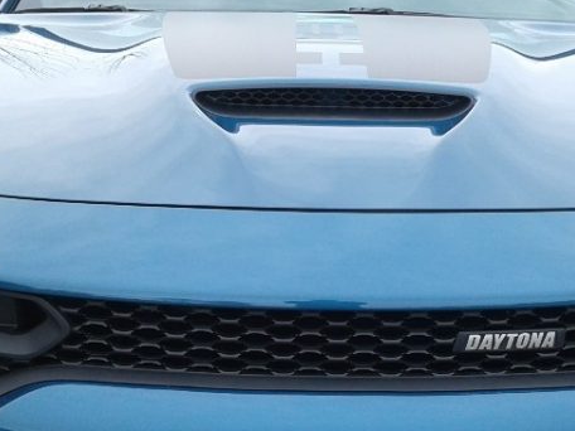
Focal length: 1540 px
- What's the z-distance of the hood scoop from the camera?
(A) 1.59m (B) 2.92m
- B
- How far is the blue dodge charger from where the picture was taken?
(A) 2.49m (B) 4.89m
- A
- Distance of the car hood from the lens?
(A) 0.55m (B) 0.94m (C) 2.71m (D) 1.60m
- C
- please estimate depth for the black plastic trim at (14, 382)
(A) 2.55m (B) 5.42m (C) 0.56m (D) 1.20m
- A
